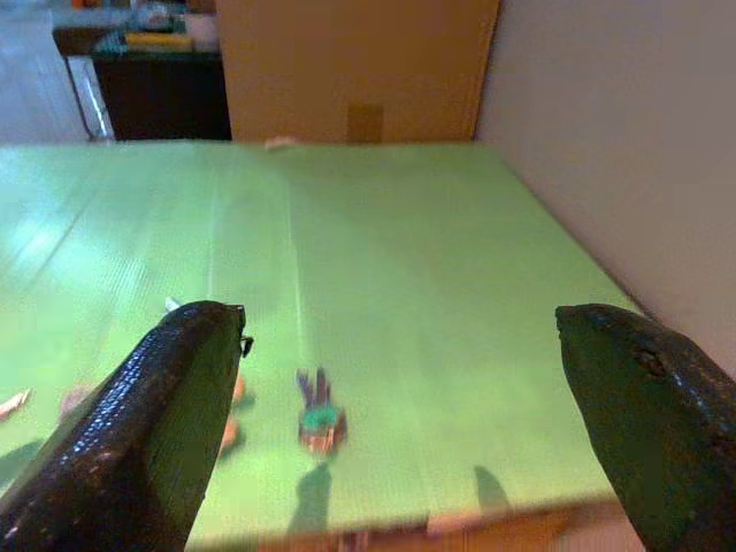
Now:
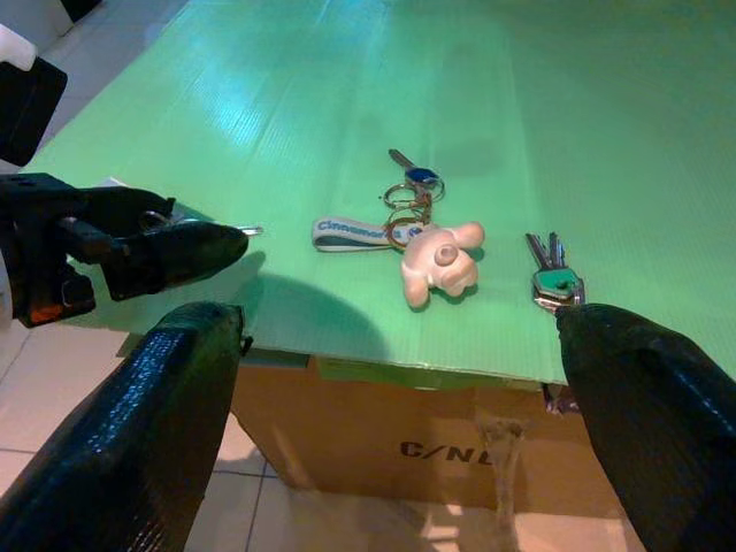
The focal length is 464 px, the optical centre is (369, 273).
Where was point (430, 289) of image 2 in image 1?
hidden
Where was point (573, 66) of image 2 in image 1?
[343, 209]
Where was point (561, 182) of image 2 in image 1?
[329, 317]
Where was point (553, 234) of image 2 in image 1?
[320, 370]
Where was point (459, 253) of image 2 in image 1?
hidden
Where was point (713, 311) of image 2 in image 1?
[454, 421]
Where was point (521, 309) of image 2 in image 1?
[288, 452]
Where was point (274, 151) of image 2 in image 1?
[35, 312]
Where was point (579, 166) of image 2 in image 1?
[345, 300]
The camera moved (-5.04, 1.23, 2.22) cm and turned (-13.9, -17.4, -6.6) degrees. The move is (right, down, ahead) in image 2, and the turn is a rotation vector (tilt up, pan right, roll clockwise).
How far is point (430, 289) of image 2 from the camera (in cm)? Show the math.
In image 1: hidden, so can't triangulate
Depth: about 24.8 cm
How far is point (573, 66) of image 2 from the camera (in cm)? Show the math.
In image 1: (343, 209)
Lens distortion: small
Corrected for the turn = (343, 209) rotated by (13.9, 17.4, 6.6) degrees = (505, 89)
Parallax in x = 505 - 573 = -68 px
Pixels from centre = 505 - 369 = 136 px
Depth = (focal length * move right - pixels from centre * move ahead) / parallax = (464 * (-5.04) - 136 * 2.22) / (-68) = (-2338.56 - 301.92) / (-68) = -2640.48 / (-68) = 38.8 cm
